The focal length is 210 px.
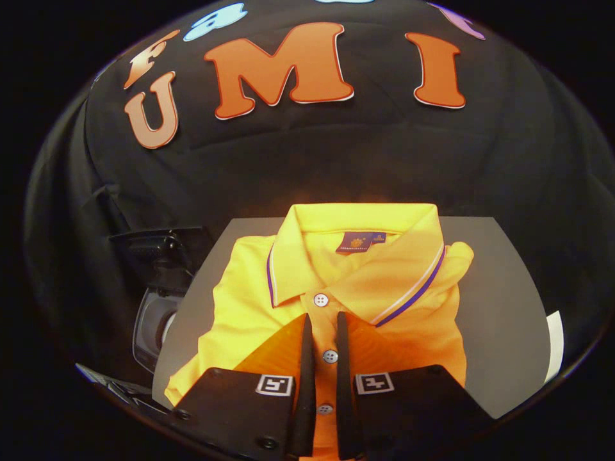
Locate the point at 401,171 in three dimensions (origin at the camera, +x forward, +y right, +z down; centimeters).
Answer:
(54.1, 26.8, -20.0)

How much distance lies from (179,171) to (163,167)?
0.094 m

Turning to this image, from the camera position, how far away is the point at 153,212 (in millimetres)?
862

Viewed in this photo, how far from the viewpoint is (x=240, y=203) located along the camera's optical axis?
0.723 meters

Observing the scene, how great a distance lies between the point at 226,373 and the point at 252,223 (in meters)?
0.269

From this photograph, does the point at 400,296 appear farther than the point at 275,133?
No

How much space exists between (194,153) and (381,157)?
59.2 cm

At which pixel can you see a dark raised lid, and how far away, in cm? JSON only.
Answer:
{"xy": [159, 246], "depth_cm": 36.1}

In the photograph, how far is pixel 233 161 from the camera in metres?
0.598

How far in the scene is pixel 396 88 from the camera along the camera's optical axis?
0.368 meters

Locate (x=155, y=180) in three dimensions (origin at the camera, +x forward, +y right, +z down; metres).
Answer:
(0.704, -0.660, -0.253)

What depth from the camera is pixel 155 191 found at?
0.749 metres

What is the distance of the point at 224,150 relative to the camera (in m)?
0.574

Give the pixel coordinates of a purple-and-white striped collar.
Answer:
(352, 282)

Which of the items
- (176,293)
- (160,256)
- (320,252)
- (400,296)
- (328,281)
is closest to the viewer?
(400,296)

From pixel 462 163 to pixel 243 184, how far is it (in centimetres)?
69.5

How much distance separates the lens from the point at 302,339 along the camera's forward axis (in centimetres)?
10.7

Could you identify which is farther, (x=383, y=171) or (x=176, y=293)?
(x=383, y=171)

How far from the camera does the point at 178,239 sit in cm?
37.5
